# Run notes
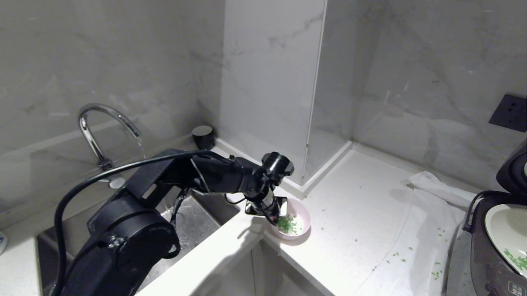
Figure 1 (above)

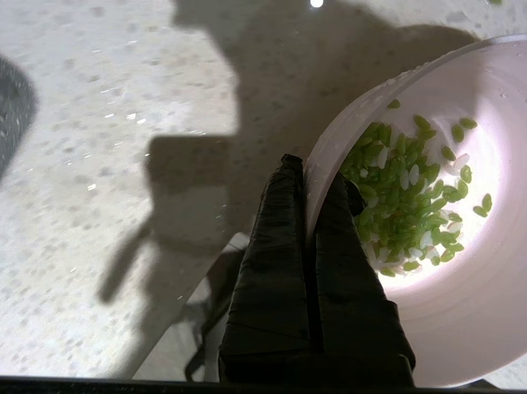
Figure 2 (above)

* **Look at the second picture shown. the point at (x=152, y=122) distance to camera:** 6.5 inches.
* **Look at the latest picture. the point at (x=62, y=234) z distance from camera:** 6.9 inches.
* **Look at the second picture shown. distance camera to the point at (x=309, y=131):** 6.9 inches.
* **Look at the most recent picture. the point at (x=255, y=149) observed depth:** 6.9 inches.
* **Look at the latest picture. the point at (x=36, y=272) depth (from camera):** 7.1 inches.
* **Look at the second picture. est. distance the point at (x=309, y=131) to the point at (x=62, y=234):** 5.2 inches.
